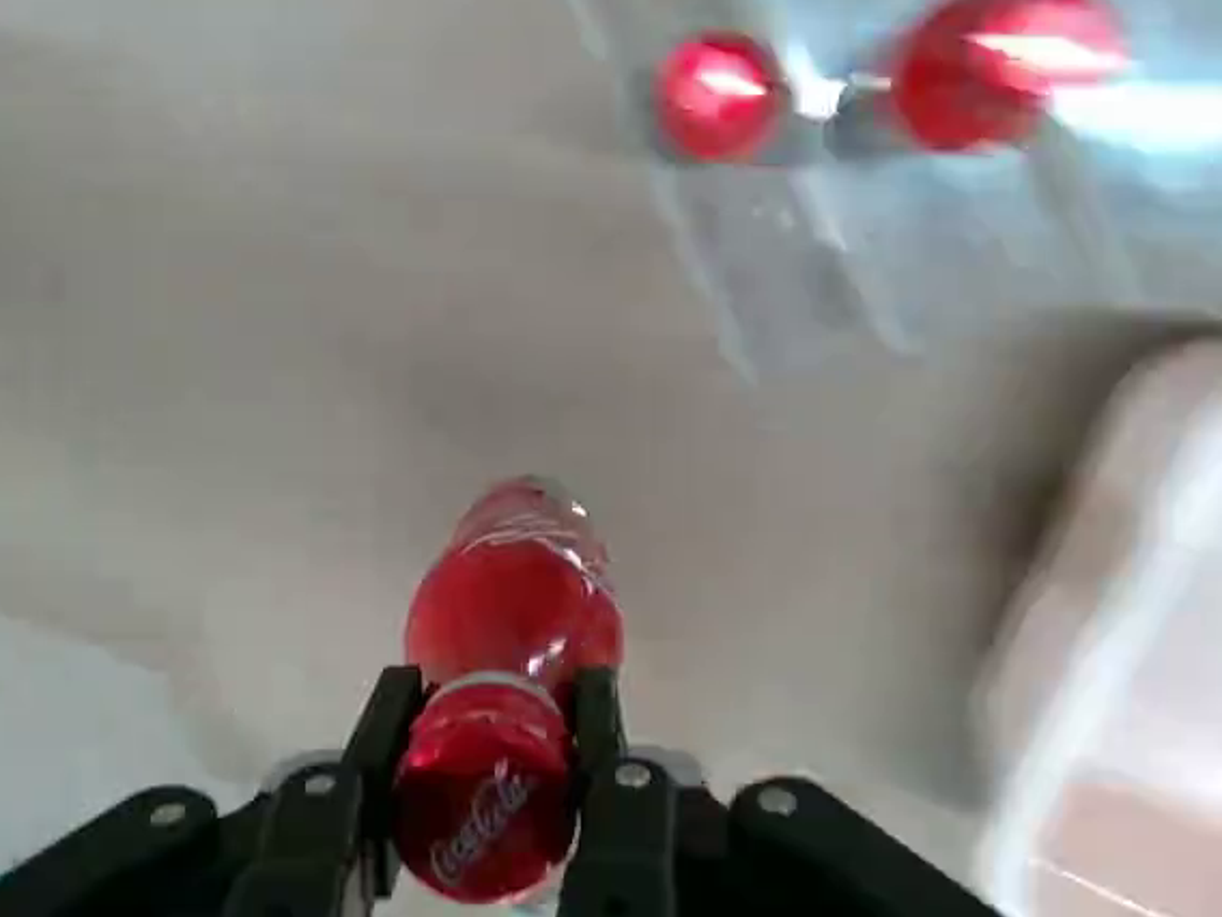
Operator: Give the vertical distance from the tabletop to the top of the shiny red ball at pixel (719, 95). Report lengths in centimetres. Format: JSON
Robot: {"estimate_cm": 16.8}
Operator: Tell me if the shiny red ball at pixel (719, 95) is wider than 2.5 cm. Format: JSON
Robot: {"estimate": true}
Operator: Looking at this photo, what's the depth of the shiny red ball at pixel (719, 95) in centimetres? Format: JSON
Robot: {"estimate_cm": 31.2}
